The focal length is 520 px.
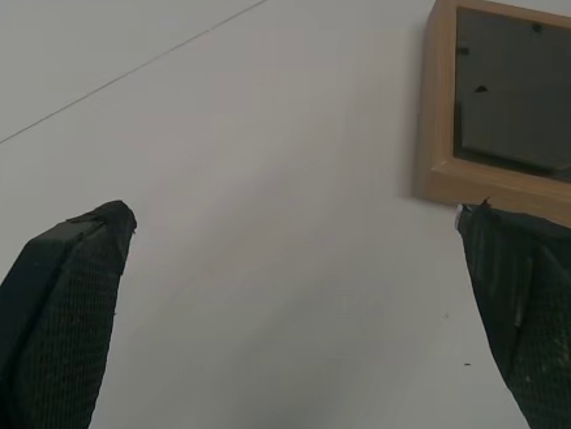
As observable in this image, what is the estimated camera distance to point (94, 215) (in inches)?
3.56

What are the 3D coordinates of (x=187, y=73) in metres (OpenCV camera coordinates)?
(-0.049, -0.070, 0.250)

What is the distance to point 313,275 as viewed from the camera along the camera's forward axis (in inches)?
7.76

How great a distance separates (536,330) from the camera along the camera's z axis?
0.077m

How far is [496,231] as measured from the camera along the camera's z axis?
87mm

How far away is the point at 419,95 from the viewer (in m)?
0.255

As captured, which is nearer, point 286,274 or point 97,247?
point 97,247

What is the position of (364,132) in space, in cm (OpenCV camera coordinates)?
(3.6, -3.8, 24.0)

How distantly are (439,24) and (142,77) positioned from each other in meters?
0.147

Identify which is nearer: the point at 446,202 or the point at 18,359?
the point at 18,359

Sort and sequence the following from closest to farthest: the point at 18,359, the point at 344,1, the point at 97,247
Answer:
the point at 18,359 → the point at 97,247 → the point at 344,1

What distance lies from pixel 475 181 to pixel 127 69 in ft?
0.562

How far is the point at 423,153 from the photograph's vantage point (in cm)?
22.6

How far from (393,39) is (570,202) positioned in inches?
4.82

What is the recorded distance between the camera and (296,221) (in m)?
0.211

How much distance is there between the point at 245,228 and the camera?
20.6 cm

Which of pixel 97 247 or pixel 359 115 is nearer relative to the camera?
pixel 97 247

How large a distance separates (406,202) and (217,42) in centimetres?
12.8

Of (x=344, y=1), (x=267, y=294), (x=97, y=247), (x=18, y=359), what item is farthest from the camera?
(x=344, y=1)

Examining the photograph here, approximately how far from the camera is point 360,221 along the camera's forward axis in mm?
215

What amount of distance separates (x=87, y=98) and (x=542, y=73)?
0.211 m

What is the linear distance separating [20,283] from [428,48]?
236mm

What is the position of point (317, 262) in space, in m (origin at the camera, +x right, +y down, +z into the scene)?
(0.012, 0.018, 0.201)
